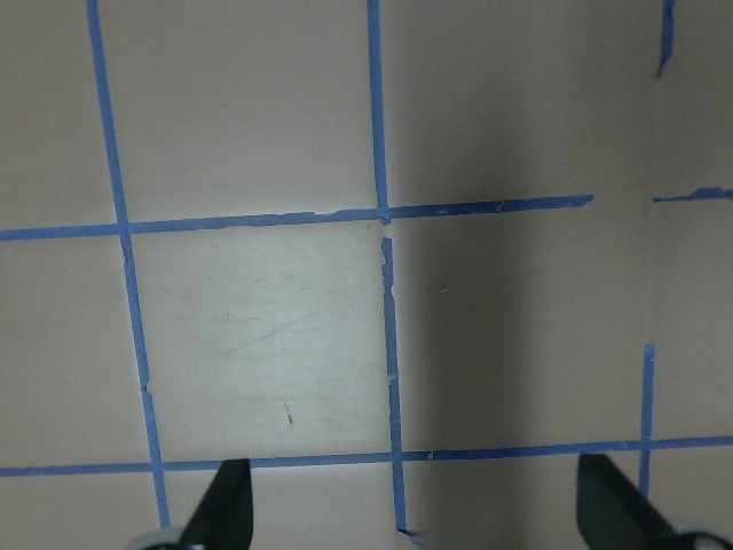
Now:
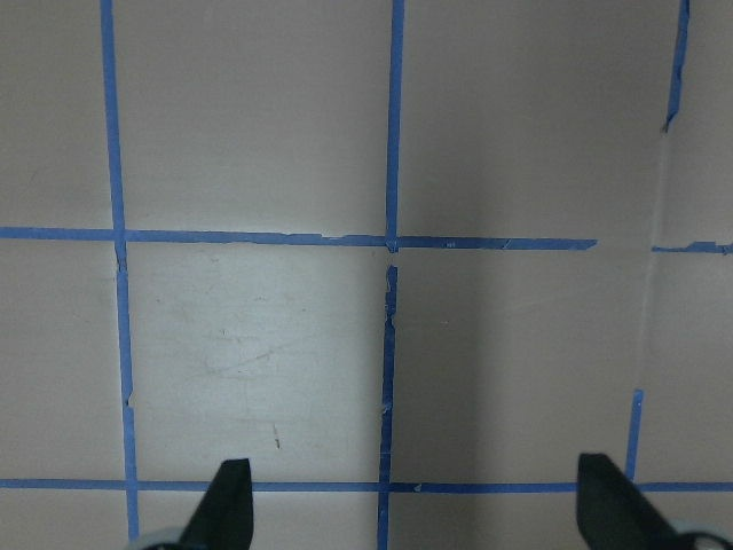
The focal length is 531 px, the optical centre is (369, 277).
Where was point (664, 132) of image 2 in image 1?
[658, 77]
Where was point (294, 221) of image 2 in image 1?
[287, 201]
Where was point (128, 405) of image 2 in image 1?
[147, 390]
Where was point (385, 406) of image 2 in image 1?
[391, 377]
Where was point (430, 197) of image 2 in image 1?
[418, 166]
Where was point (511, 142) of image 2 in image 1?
[496, 103]
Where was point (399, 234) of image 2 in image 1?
[390, 205]
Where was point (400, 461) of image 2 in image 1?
[411, 430]
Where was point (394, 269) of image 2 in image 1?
[388, 241]
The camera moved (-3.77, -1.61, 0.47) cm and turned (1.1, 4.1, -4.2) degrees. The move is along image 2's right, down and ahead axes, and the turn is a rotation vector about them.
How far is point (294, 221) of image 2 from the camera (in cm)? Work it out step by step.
Match in image 1: (287, 201)
Lens distortion: small
With the camera's turn undone = (287, 201) rotated by (-1.1, -4.1, 4.2) degrees = (253, 203)
Shift in x = 253 - 294 = -41 px
Pixels from centre = 253 - 369 = -116 px
Depth = (focal length * move right - pixels from centre * move ahead) / shift = (531 * (-3.77) - (-116) * 0.47) / (-41) = (-2001.87 - (-54.52)) / (-41) = -1947.35 / (-41) = 47.5 cm
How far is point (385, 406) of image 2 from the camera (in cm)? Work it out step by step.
Match in image 1: (391, 377)
Lens distortion: small
With the camera's turn undone = (391, 377) rotated by (-1.1, -4.1, 4.2) degrees = (345, 388)
Shift in x = 345 - 385 = -40 px
Pixels from centre = 345 - 369 = -24 px
Depth = (focal length * move right - pixels from centre * move ahead) / shift = (531 * (-3.77) - (-24) * 0.47) / (-40) = (-2001.87 - (-11.28)) / (-40) = -1990.59 / (-40) = 49.8 cm
